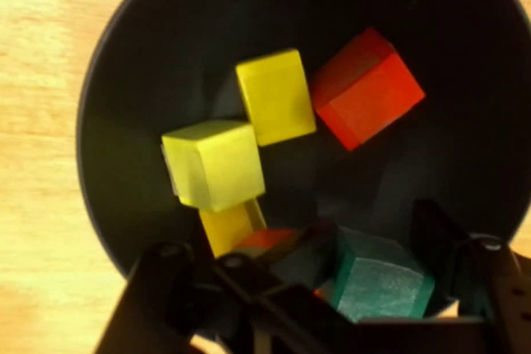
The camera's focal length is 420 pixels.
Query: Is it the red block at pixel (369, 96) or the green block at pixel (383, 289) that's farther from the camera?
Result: It would be the red block.
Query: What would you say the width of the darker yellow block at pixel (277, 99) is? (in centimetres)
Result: roughly 2.9 centimetres
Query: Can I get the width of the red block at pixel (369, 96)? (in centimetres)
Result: Around 4.2 centimetres, I'd say.
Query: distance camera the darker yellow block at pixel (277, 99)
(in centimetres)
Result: 18.9 centimetres from the camera.
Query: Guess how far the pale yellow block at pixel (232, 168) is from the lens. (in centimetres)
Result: The depth is 18.1 centimetres.
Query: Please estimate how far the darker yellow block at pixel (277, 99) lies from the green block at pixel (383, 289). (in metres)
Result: They're about 0.095 metres apart.
